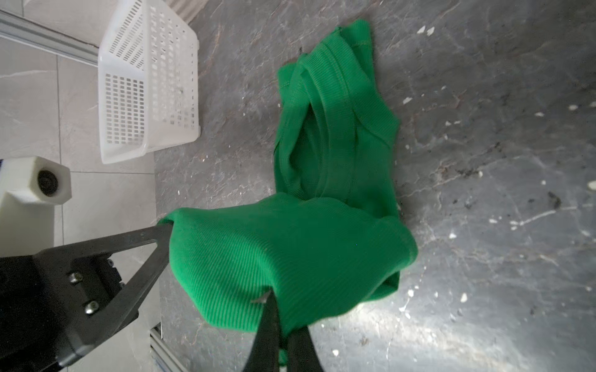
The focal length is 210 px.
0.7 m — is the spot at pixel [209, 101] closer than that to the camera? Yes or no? Yes
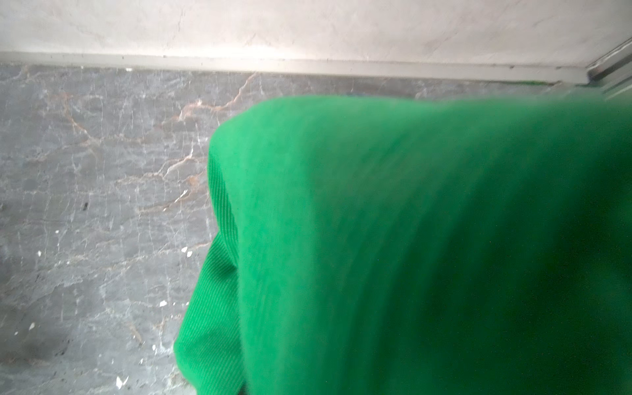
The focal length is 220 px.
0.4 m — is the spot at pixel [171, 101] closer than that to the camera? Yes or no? Yes
